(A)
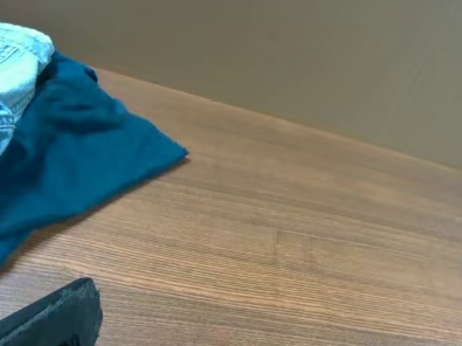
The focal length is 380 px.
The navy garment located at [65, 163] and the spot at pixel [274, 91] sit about 335 mm from each other.
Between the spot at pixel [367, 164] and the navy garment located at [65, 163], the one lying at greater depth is the spot at pixel [367, 164].
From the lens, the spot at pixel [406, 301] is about 345 mm away.
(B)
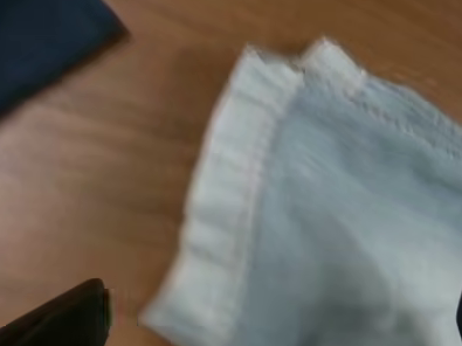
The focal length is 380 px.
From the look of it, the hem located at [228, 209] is 218 mm from the camera.
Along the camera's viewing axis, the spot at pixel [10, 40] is 191 mm out.
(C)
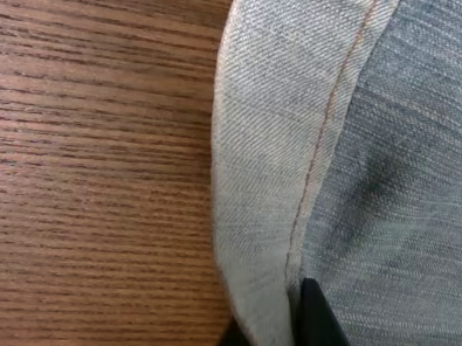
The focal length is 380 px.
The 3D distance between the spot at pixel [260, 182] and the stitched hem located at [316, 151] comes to 19 mm.
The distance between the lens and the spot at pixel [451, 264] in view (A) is 408 mm.
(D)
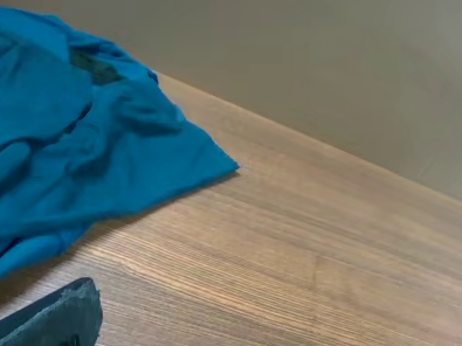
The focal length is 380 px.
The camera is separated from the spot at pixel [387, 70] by 536 mm.
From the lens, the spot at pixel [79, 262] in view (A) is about 304 mm away.
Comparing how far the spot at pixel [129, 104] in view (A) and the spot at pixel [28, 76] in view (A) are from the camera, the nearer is the spot at pixel [28, 76] in view (A).
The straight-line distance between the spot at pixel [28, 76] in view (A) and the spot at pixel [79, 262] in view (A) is 216 mm.
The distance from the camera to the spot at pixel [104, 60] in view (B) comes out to 210 mm.
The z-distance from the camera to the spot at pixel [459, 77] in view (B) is 272 mm.
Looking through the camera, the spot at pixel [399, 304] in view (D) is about 363 mm away.
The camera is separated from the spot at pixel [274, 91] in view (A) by 596 mm.
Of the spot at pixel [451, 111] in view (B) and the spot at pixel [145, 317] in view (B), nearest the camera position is the spot at pixel [145, 317] in view (B).
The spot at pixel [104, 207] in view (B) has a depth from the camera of 203 mm.
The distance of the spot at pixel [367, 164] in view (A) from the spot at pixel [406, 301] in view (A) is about 264 mm.
